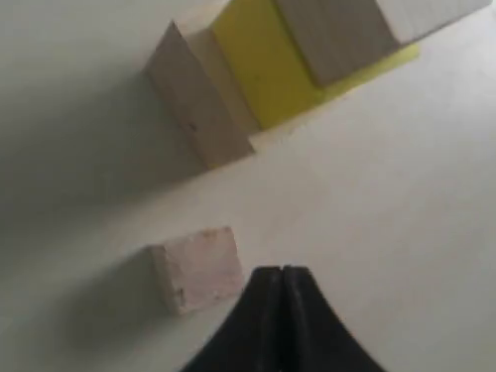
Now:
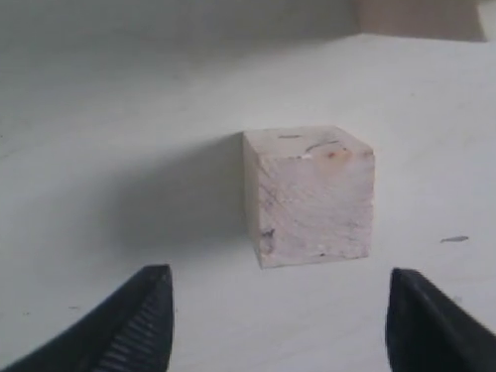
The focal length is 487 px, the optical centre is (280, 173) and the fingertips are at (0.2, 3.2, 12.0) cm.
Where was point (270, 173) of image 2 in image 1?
[172, 253]
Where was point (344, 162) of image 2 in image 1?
[215, 237]
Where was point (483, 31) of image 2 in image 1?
[253, 147]
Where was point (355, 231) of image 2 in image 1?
[233, 278]
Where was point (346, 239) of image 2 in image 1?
[229, 284]
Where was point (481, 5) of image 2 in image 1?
[250, 136]
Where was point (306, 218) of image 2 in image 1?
[201, 277]
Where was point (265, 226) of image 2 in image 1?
[177, 287]
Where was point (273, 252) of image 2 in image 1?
[185, 303]
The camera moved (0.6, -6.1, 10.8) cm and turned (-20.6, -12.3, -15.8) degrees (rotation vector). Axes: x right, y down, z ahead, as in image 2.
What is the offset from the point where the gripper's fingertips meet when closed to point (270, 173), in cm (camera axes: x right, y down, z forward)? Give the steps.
Match in image 1: (172, 253)
Lens distortion: small
With the camera's turn undone = (172, 253) rotated by (20.6, 12.3, 15.8) degrees = (284, 60)
Disparity in y = 60 - 173 = -113 px
Pixels from centre = 60 - 173 = -113 px
Depth = (focal length * move down - pixels from centre * move ahead) / disparity = (487 * (-6.1) - (-113) * 10.8) / (-113) = (-2970.7 - (-1220.4)) / (-113) = -1750.3 / (-113) = 15.5 cm
Right of the camera = (x - centre x) * depth / focal length = (270 - 280) * 15.5 / 487 = -0.3 cm
Down from the camera = (y - centre y) * depth / focal length = (173 - 173) * 15.5 / 487 = 0.0 cm
From the fingertips = (right, down, depth) - fingertips = (-0.3, 0.0, 15.5) - (0.2, 3.2, 12.0) = (-0.5, -3.2, 3.5) cm
Would closing now pinch that exact spot? no
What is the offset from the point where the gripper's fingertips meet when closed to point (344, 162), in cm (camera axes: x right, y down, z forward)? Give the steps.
Match in image 1: (215, 237)
Lens distortion: small
With the camera's turn undone = (215, 237) rotated by (20.6, 12.3, 15.8) degrees = (329, 55)
Disparity in y = 55 - 162 = -107 px
Pixels from centre = 55 - 173 = -118 px
Depth = (focal length * move down - pixels from centre * move ahead) / disparity = (487 * (-6.1) - (-118) * 10.8) / (-107) = (-2970.7 - (-1274.4)) / (-107) = -1696.3 / (-107) = 15.9 cm
Right of the camera = (x - centre x) * depth / focal length = (344 - 280) * 15.9 / 487 = 2.1 cm
Down from the camera = (y - centre y) * depth / focal length = (162 - 173) * 15.9 / 487 = -0.4 cm
From the fingertips = (right, down, depth) - fingertips = (2.1, -0.4, 15.9) - (0.2, 3.2, 12.0) = (1.9, -3.6, 3.9) cm
Would closing now pinch that exact spot? no
